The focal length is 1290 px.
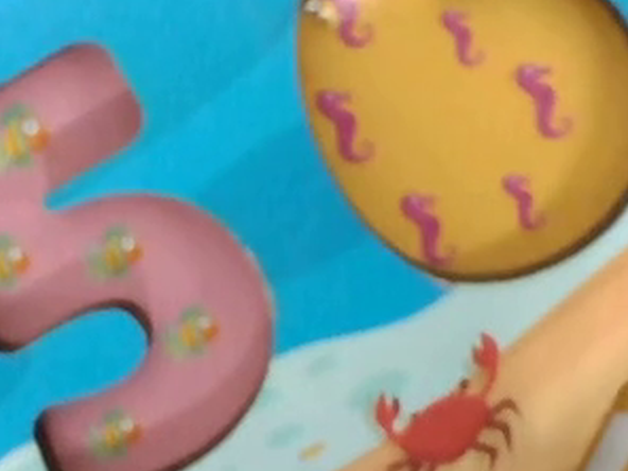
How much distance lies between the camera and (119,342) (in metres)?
0.122

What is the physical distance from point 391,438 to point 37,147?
43 mm

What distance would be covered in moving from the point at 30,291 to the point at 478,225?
0.042 metres

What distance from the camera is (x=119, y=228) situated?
120 millimetres

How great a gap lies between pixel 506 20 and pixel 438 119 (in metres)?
0.011

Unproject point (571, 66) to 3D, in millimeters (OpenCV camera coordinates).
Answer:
(24, -15, 120)

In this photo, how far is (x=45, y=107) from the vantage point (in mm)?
118

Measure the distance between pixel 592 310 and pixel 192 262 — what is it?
0.038 m

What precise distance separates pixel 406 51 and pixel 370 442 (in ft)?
0.122

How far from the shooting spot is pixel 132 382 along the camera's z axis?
122mm

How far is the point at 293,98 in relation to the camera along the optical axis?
0.119 meters

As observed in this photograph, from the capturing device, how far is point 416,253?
0.397ft

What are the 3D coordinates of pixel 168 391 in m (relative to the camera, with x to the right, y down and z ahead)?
(-0.014, 0.015, 0.123)

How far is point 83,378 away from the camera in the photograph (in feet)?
0.400

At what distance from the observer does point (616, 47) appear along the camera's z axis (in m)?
0.119

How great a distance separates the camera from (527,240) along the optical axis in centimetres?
12.1

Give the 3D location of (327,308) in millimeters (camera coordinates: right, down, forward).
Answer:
(1, 7, 121)
